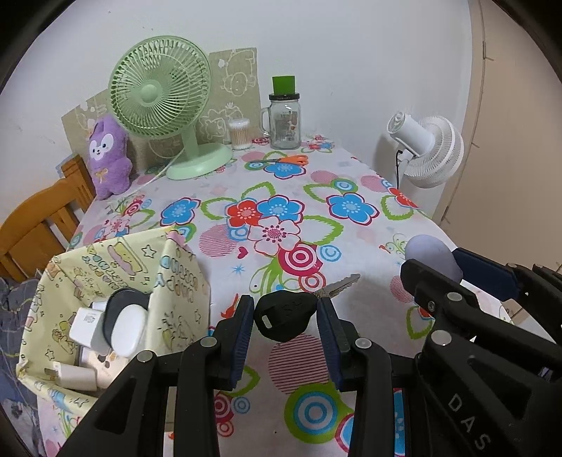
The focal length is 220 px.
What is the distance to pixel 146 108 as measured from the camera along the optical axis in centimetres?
26.5

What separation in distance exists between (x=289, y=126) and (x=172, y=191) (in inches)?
11.80

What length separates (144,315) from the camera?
6.17 inches

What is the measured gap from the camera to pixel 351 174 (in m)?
0.399

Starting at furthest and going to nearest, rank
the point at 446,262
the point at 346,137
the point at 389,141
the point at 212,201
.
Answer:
the point at 389,141, the point at 346,137, the point at 212,201, the point at 446,262

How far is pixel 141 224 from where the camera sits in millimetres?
326

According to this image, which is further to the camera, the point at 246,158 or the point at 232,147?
the point at 232,147

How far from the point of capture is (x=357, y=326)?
194 millimetres

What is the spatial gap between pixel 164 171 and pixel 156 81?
24.2cm

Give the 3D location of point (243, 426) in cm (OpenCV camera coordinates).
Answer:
(-3.4, 15.2, 13.3)

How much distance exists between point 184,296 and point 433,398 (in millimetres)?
163

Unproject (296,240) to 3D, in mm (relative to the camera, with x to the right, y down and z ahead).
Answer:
(17, -7, 279)

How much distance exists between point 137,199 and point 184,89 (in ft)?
0.841

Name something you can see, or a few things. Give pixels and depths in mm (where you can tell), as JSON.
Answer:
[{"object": "wooden chair", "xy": [39, 225]}, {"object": "cotton swab tub", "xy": [240, 134], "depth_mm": 489}, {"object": "purple plush toy", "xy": [107, 158], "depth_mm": 366}, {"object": "yellow patterned paper bag", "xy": [176, 274], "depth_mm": 144}, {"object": "white fan", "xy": [429, 151], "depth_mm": 550}, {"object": "green fan", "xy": [165, 102], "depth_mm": 271}]

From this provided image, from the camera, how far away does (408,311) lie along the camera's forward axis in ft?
0.651

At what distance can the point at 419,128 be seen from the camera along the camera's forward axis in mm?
519

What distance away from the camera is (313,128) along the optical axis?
615 millimetres

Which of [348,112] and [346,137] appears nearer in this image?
[348,112]
